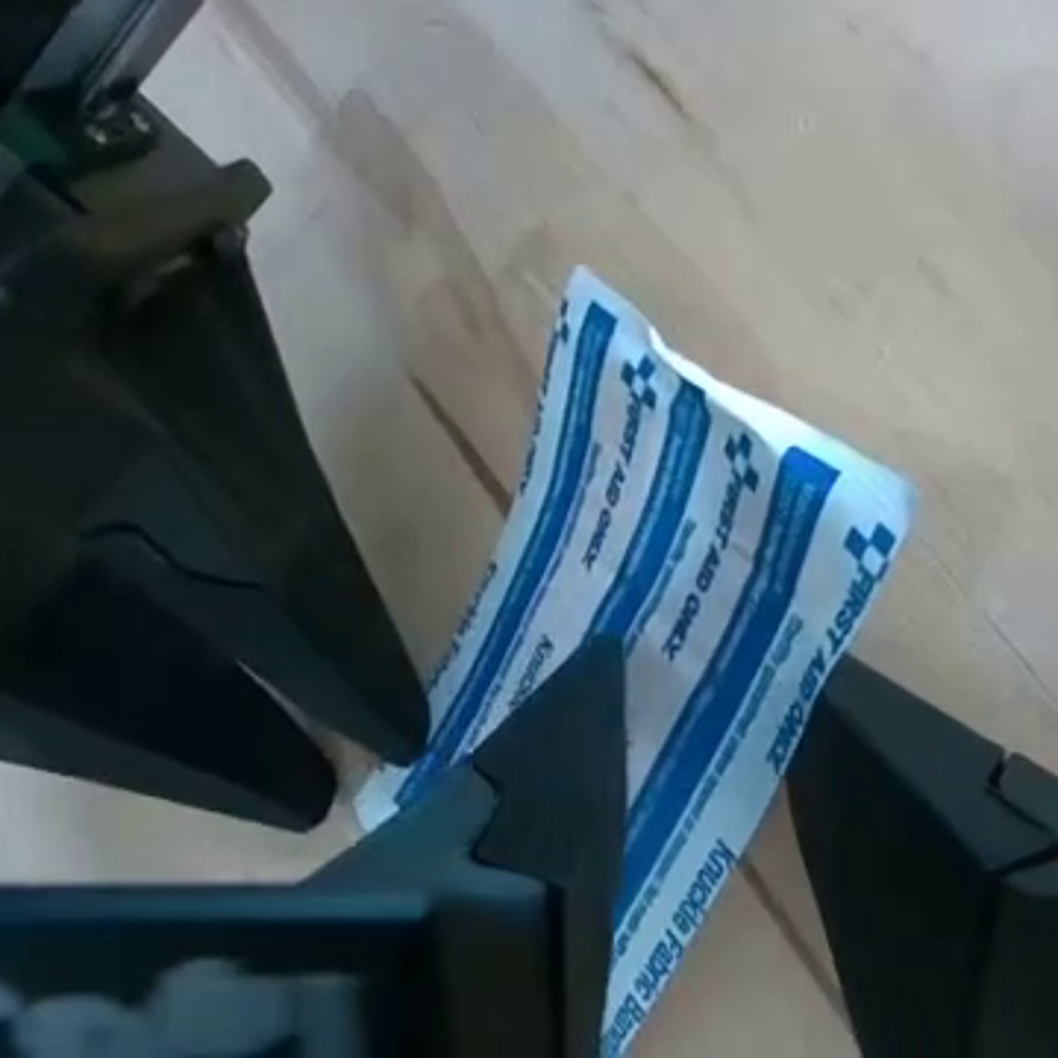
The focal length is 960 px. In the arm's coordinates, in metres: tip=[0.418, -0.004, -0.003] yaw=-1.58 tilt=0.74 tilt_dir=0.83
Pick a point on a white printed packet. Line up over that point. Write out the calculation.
White printed packet: pixel (706, 524)
Spot straight below the gripper: (728, 688)
Offset right in the picture ≈ 0.003 m
Offset up in the picture ≈ 0.018 m
Picture right, in the arm's axes = (cos(yaw), sin(yaw)) = (cos(-1.58), sin(-1.58)) = (-0.009, -1.000)
Picture up, in the arm's axes = (-sin(yaw), cos(yaw)) = (1.000, -0.009)
Move = offset right * picture right + offset up * picture up = 0.003 * (-0.009, -1.000) + 0.018 * (1.000, -0.009) = (0.018, -0.003) m
Target = tip + move = (0.418, -0.004) + (0.018, -0.003) = (0.436, -0.007) m
Distance to move = sqrt(0.018^2 + (-0.003)^2) = 0.018 m
Lined up before the move (within 0.02 m)? 0.018 < 0.02, so yes
